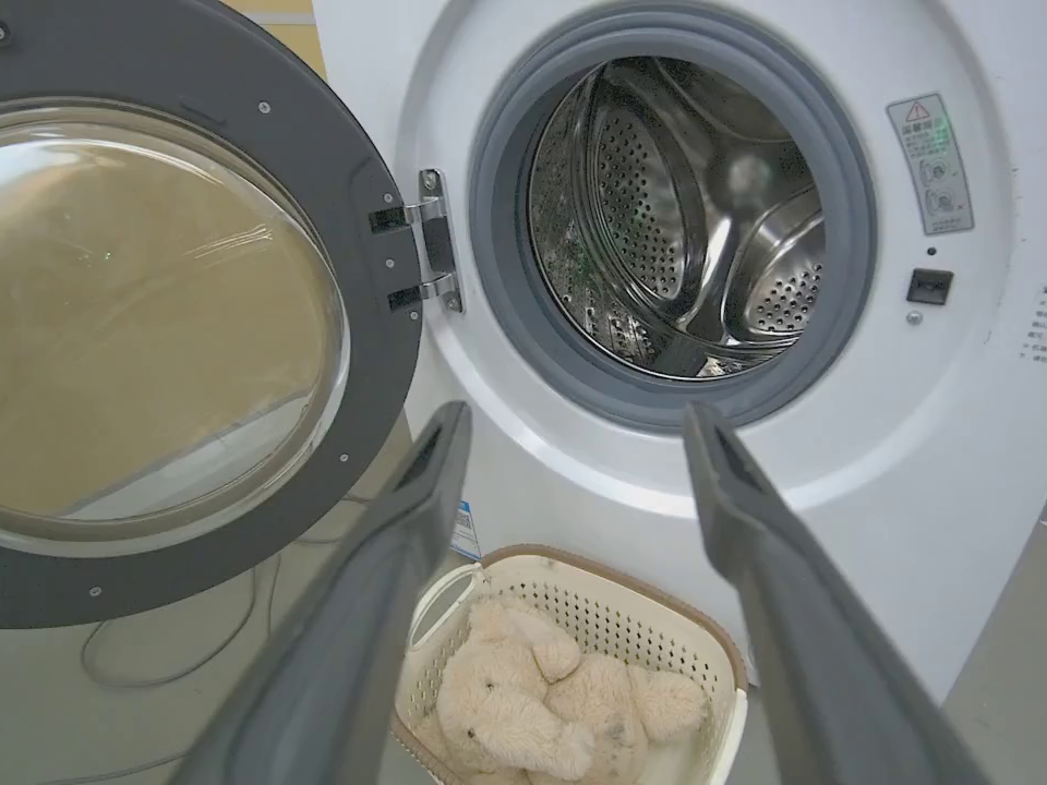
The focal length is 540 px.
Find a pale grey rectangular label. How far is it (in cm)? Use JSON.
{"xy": [929, 164], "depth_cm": 30.9}
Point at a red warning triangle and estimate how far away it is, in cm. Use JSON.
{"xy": [917, 109], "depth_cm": 30.0}
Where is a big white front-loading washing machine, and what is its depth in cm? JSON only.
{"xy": [962, 436], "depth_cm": 35.2}
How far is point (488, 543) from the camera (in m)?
0.723
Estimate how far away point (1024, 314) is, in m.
0.302
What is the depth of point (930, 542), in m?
0.397
